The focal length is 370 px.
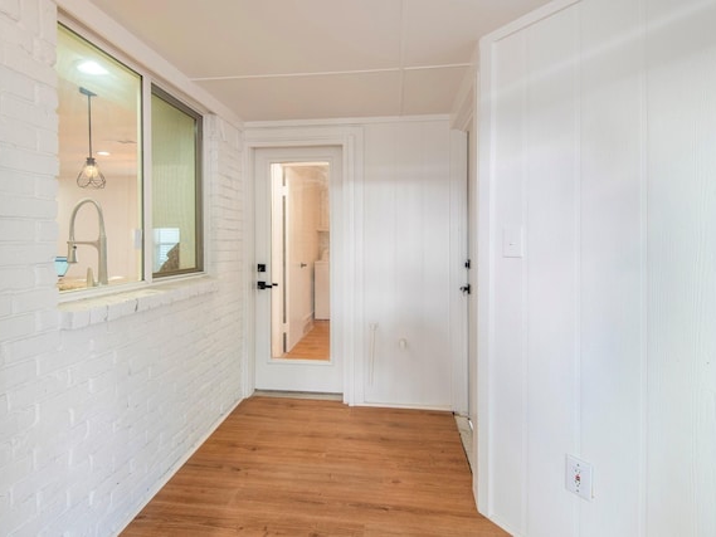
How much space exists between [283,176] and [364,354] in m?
1.57

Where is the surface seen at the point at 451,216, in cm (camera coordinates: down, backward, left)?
(-38, -273, -68)

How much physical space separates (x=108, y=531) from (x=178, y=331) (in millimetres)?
897

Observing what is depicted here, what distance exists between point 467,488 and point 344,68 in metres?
2.31

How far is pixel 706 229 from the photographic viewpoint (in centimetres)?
112

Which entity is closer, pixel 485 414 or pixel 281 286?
pixel 485 414

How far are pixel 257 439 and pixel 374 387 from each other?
3.09 feet

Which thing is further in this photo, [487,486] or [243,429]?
[243,429]

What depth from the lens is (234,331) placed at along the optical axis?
9.03 ft

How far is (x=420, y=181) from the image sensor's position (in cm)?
275

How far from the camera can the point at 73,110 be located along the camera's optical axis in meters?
1.46

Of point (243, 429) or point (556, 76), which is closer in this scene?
point (556, 76)

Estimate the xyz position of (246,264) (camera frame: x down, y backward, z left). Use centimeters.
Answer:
(-3, -290, 89)

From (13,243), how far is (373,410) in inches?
91.8

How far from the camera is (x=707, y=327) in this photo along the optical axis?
1.12m

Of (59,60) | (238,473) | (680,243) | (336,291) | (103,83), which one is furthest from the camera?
(336,291)

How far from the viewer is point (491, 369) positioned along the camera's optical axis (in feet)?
5.59

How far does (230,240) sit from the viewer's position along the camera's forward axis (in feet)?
8.73

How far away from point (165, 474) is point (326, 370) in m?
1.35

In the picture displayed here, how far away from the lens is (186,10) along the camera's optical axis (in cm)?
151

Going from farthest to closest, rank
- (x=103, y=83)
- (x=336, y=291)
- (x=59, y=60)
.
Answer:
(x=336, y=291), (x=103, y=83), (x=59, y=60)

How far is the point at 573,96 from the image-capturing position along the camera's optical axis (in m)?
1.40

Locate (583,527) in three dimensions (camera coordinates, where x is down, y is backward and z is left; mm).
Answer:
(956, -1385, -828)
